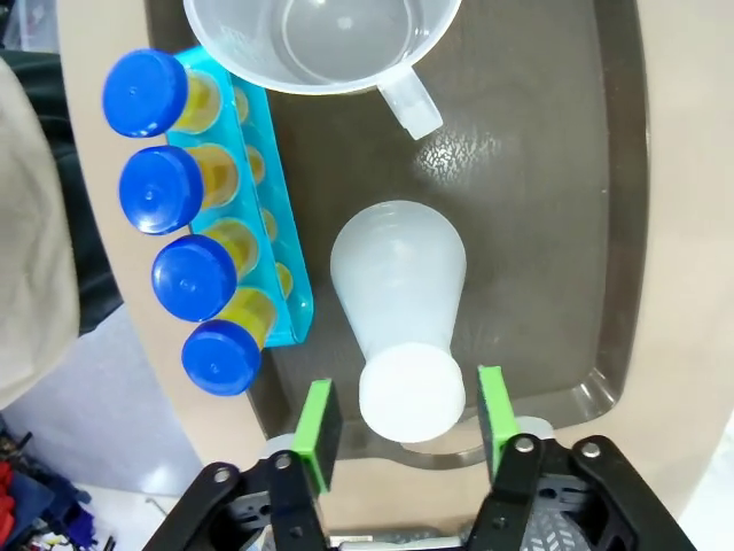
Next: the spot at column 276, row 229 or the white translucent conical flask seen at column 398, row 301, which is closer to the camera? white translucent conical flask seen at column 398, row 301
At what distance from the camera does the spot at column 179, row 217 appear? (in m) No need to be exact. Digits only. 0.14
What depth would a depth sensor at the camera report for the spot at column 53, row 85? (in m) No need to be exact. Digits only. 0.28
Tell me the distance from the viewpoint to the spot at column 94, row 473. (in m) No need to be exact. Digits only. 1.80
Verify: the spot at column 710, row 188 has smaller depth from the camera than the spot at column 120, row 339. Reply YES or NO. YES
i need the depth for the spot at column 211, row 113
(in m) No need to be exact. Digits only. 0.17
